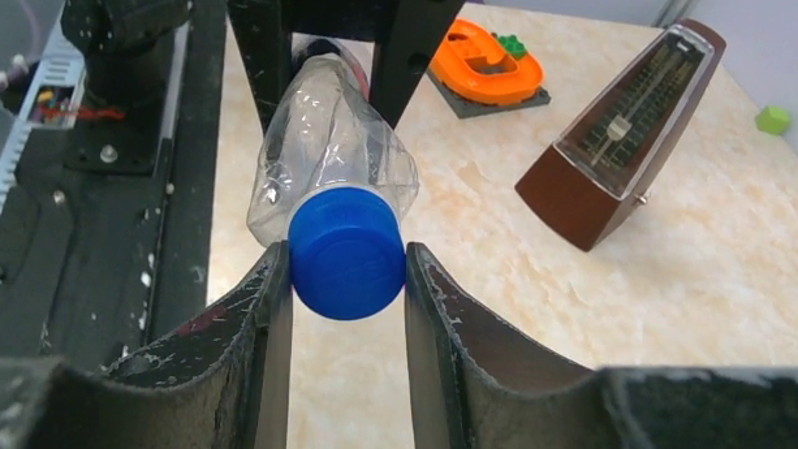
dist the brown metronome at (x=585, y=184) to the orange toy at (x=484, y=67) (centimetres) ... 21.3
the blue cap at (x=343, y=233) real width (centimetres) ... 2.8
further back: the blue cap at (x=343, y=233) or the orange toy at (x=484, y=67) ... orange toy
